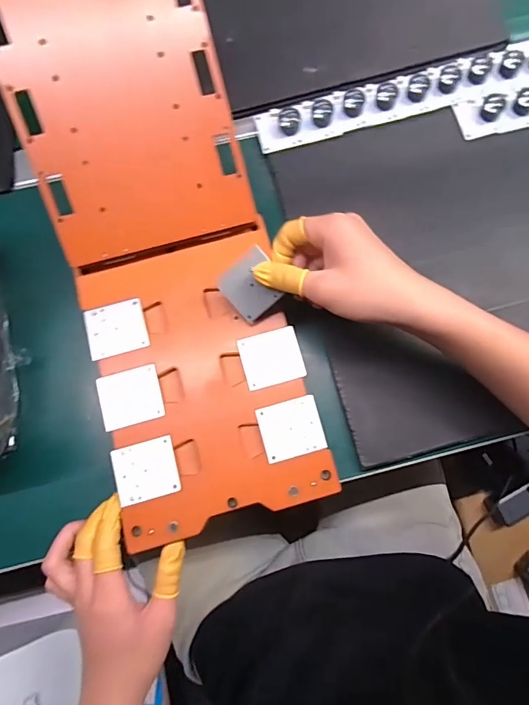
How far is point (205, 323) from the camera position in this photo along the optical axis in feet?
1.18

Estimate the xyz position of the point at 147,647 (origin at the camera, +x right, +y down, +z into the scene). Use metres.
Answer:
(-0.086, 0.218, 0.314)

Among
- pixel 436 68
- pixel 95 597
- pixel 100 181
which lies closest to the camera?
pixel 95 597

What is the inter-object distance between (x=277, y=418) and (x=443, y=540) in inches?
12.69

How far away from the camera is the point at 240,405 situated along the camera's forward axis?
0.34 meters

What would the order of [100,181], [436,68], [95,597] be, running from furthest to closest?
[436,68] > [100,181] > [95,597]

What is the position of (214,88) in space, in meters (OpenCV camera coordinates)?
(-0.038, -0.207, 0.329)

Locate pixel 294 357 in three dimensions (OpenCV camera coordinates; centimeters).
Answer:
(2.6, 0.4, 34.6)

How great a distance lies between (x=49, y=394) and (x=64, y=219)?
0.535 ft

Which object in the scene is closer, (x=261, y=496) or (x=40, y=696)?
(x=261, y=496)

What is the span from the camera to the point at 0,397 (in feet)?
1.18

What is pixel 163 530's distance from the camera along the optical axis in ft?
1.07

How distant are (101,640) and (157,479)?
116mm

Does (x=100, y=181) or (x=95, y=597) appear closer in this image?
(x=95, y=597)

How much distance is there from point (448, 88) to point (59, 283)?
445 millimetres

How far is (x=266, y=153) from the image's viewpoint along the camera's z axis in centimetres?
41.5

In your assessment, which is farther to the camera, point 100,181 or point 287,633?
point 287,633

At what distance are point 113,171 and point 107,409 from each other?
0.19 m

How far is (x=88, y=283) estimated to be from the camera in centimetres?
36.6

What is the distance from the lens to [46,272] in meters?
0.43

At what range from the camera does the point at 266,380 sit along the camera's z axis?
1.127 ft

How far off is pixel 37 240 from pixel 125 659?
37.8 cm

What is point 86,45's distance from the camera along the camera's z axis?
321 mm
